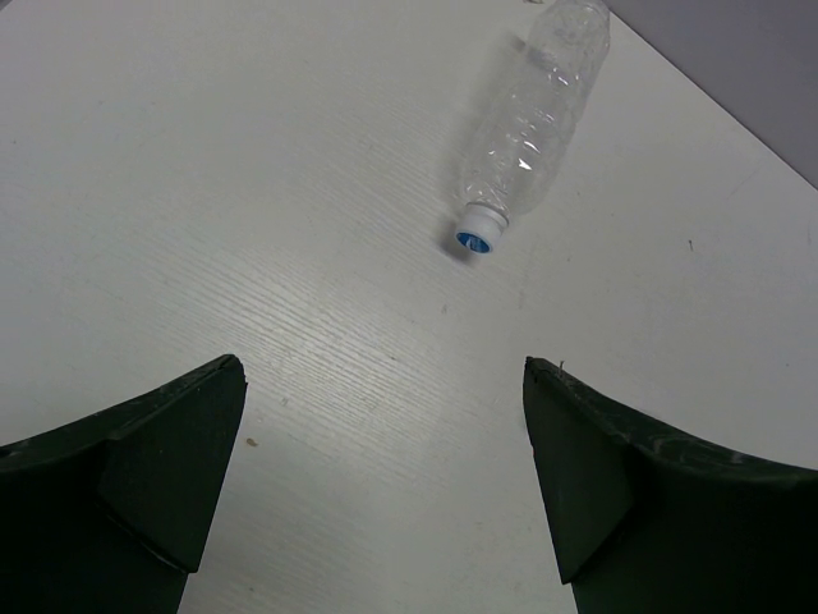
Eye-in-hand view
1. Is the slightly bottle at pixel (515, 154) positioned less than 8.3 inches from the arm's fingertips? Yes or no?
No.
